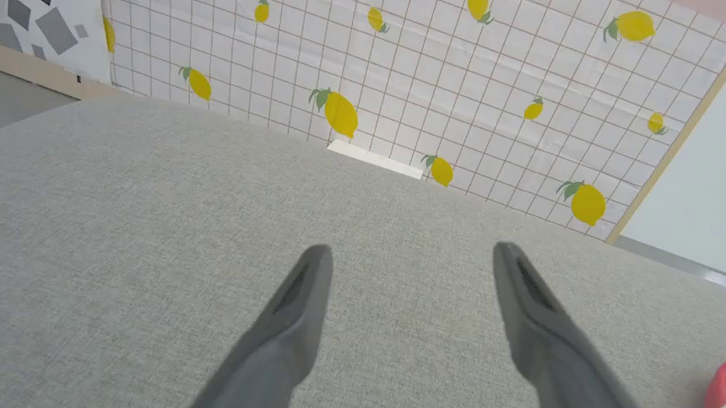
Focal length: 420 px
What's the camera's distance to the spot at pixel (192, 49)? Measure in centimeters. 96.6 cm
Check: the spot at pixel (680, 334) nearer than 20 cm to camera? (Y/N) N
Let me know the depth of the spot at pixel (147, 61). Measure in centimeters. 101.3 cm
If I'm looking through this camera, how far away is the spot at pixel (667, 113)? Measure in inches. 29.9 in
